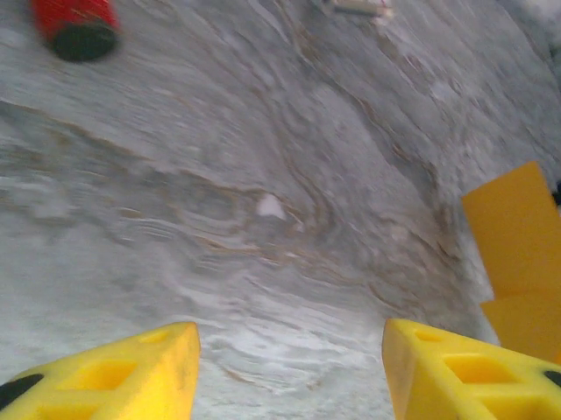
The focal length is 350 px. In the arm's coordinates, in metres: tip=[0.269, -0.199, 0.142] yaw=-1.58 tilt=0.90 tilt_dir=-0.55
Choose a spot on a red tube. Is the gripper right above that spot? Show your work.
Red tube: pixel (76, 22)
Spot straight below the gripper: (169, 325)
Offset right in the image ≈ -0.070 m
Offset up in the image ≈ 0.151 m
Image right, in the arm's axes = (cos(yaw), sin(yaw)) = (cos(-1.58), sin(-1.58)) = (-0.009, -1.000)
Image up, in the arm's axes = (-sin(yaw), cos(yaw)) = (1.000, -0.009)
Move = offset right × image right + offset up × image up = -0.070 × (-0.009, -1.000) + 0.151 × (1.000, -0.009) = (0.152, 0.069) m
Goal = tip + move = (0.269, -0.199) + (0.152, 0.069) = (0.421, -0.130) m
Length of the move = √(0.152² + 0.069²) = 0.167 m
Lined up (within 0.02 m)? 0.167 ≥ 0.02, so no
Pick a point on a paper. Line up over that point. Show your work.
Paper: pixel (517, 254)
Spot straight below the gripper: (169, 325)
Offset right in the image ≈ 0.267 m
Offset up in the image ≈ 0.054 m
Image right, in the arm's axes = (cos(yaw), sin(yaw)) = (cos(-1.58), sin(-1.58)) = (-0.009, -1.000)
Image up, in the arm's axes = (-sin(yaw), cos(yaw)) = (1.000, -0.009)
Move = offset right × image right + offset up × image up = 0.267 × (-0.009, -1.000) + 0.054 × (1.000, -0.009) = (0.052, -0.267) m
Goal = tip + move = (0.269, -0.199) + (0.052, -0.267) = (0.321, -0.466) m
Length of the move = √(0.052² + (-0.267)²) = 0.272 m
Lined up already (within 0.02 m)? 0.272 ≥ 0.02, so no
